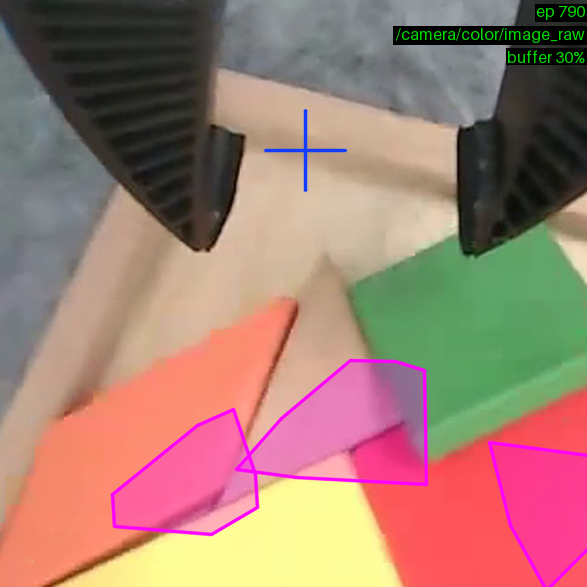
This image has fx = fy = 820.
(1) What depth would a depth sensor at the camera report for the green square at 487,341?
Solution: It's 13.3 cm away.
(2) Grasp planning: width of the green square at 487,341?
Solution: Probably around 3.7 cm.
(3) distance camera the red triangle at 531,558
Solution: 12.8 cm from the camera.
